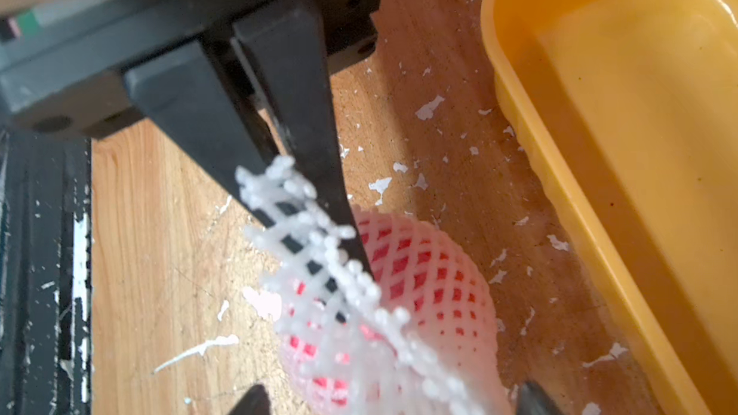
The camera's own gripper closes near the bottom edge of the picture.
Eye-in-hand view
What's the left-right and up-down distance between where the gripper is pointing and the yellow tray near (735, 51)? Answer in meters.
right by 0.187, then up by 0.046
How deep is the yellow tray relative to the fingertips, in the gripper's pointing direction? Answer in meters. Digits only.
0.166
